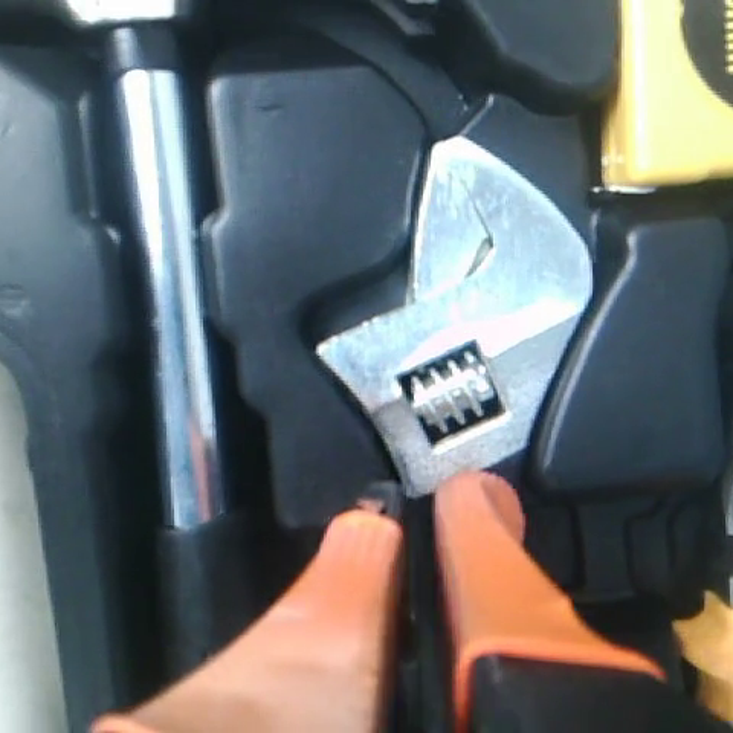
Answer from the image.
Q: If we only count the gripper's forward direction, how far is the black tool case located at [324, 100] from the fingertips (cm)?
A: I'd say 3.2 cm.
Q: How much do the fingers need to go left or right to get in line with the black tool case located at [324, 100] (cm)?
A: 1.6 cm to the left.
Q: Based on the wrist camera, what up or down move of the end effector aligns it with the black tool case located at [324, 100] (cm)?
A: Move 6.4 cm up.
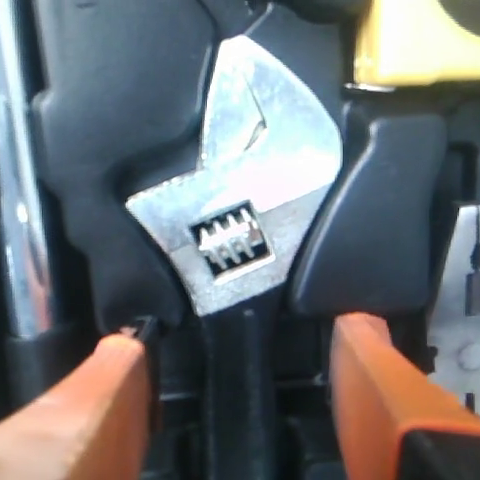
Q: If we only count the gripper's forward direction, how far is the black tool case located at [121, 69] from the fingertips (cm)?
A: I'd say 0.6 cm.
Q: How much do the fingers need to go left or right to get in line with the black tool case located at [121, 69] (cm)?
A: 2.6 cm to the left.
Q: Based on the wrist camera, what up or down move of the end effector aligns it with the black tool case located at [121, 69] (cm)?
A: Move 6.5 cm up.
